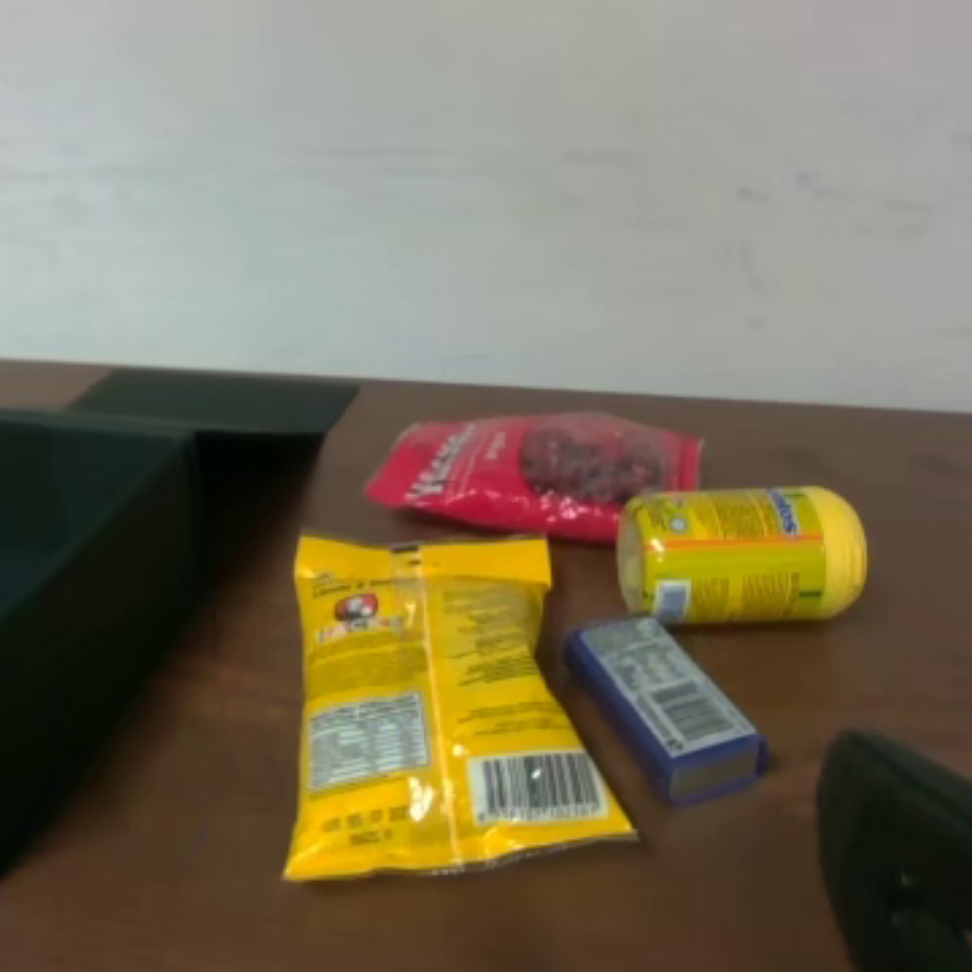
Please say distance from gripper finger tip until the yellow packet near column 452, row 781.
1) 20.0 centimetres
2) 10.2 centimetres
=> 1
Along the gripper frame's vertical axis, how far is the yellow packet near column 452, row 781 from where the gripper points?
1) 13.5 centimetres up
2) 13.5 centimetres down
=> 2
